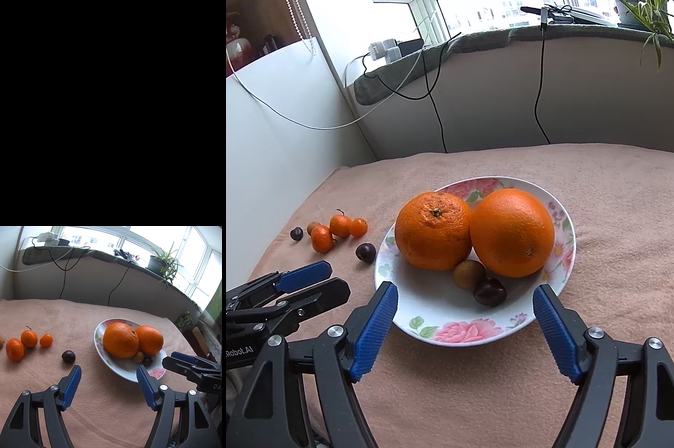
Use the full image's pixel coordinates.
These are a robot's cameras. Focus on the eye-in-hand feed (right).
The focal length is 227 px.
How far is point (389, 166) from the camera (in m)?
0.416
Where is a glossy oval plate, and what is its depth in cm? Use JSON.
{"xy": [462, 332], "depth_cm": 14.3}
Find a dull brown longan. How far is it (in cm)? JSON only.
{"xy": [468, 274], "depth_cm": 17.6}
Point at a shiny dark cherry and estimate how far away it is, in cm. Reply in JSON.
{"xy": [490, 292], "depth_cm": 16.2}
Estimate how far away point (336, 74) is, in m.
0.448
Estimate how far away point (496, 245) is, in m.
0.149
